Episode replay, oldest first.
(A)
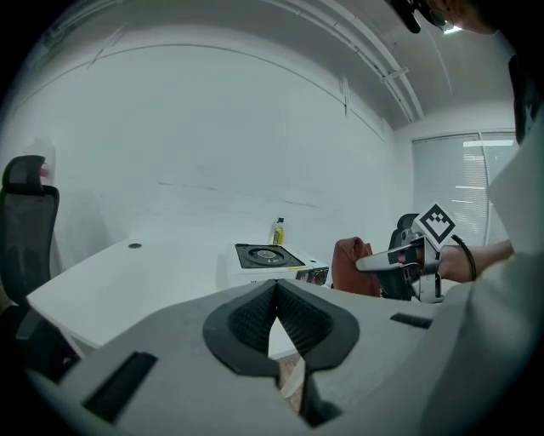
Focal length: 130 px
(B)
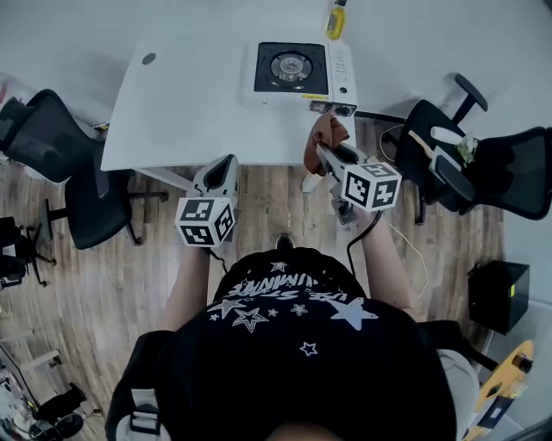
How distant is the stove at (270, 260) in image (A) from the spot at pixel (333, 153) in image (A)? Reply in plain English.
It's about 0.987 m.

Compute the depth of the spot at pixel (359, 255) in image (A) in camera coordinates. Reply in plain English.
That's 0.210 m.

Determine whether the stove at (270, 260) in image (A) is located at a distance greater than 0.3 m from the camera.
yes

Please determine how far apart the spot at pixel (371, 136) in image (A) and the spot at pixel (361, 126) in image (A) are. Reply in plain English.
That's roughly 0.229 m.

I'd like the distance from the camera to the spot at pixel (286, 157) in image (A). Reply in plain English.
Somewhere near 0.788 m.

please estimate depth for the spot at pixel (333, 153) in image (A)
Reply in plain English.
I'd estimate 0.940 m.

